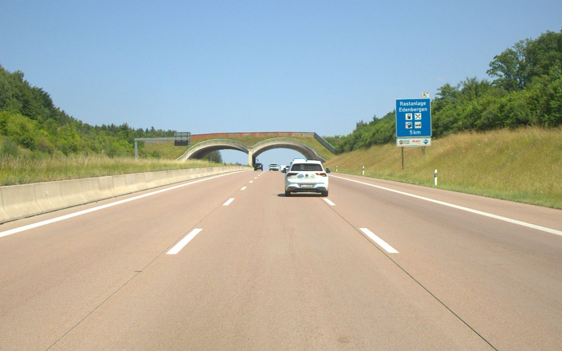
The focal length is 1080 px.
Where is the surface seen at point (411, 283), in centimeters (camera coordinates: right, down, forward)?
(156, 129, 1301)

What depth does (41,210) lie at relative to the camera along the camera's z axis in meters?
27.8

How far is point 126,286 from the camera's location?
12649 millimetres

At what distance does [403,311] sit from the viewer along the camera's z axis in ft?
35.2

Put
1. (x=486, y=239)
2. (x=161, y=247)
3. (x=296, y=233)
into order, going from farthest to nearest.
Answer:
(x=296, y=233), (x=486, y=239), (x=161, y=247)

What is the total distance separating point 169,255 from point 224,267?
6.12 ft

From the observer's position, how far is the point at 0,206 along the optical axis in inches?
957

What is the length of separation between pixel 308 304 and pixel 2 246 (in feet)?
27.5

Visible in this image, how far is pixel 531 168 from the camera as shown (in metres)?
58.2

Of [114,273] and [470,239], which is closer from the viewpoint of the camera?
[114,273]

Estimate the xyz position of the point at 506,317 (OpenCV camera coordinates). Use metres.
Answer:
(2.17, 1.35, 10.40)

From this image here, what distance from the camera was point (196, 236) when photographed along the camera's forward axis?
20.5 m

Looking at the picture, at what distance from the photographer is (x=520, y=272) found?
14.4 metres

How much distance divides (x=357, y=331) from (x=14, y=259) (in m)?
7.88

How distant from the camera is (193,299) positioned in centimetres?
1146

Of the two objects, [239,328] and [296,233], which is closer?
[239,328]

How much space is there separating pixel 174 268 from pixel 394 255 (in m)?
3.92

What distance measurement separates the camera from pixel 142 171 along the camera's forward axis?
49.9 m

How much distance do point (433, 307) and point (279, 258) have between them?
532 centimetres

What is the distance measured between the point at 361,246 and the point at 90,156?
2124 centimetres

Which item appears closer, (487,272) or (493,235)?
(487,272)

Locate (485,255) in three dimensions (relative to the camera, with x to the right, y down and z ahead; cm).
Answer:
(319, 124, 1693)

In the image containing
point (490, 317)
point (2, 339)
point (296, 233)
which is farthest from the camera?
point (296, 233)
